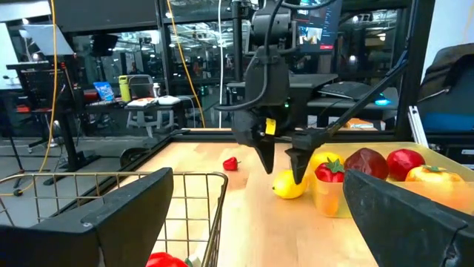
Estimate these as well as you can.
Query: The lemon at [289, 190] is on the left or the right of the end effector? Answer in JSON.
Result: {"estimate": "right"}
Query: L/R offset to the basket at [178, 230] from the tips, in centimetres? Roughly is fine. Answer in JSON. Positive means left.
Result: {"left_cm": 11}
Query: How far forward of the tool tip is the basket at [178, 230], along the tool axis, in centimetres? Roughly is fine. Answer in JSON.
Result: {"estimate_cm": 21}
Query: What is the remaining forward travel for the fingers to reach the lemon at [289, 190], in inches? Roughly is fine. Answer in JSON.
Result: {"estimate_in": 11}
